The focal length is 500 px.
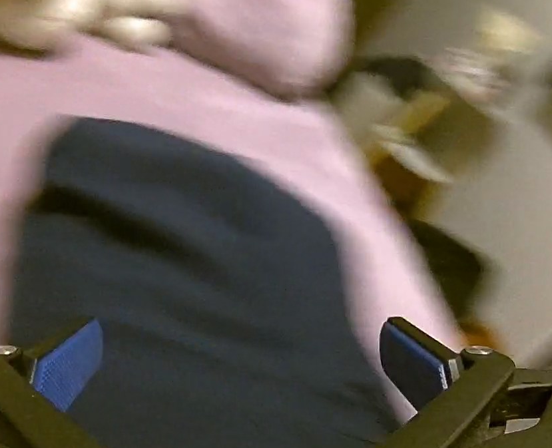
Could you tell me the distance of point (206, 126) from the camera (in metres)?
0.66

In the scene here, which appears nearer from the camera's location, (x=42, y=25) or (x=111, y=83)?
(x=42, y=25)

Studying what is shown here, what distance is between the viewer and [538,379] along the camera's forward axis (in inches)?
3.51

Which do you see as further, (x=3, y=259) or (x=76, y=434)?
(x=3, y=259)

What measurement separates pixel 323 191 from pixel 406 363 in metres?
0.61

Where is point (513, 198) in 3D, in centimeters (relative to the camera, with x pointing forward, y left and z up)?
(204.5, -106.1, 10.4)

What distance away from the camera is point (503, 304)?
6.374 ft

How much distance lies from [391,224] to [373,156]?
4.987 ft

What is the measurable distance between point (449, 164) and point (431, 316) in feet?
5.99

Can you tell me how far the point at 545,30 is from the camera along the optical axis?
2.07 meters

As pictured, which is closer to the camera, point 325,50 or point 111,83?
point 111,83

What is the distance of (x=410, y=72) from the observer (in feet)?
8.24

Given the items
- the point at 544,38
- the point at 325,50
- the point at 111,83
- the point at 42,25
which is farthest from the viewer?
the point at 544,38

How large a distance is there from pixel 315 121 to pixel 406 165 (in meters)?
1.32

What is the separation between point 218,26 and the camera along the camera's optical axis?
2.642 ft

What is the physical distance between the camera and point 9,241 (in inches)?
12.81

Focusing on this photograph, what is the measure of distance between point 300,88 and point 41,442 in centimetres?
92.1

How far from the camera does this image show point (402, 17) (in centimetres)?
303.5

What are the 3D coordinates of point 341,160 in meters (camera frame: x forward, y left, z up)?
(0.866, -0.115, 0.110)

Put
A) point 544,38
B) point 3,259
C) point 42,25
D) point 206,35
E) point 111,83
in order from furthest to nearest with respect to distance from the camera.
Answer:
point 544,38
point 206,35
point 111,83
point 42,25
point 3,259

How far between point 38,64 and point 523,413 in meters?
0.60

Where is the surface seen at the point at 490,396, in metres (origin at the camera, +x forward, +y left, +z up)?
(0.082, -0.040, -0.032)

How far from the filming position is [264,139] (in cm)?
73.4
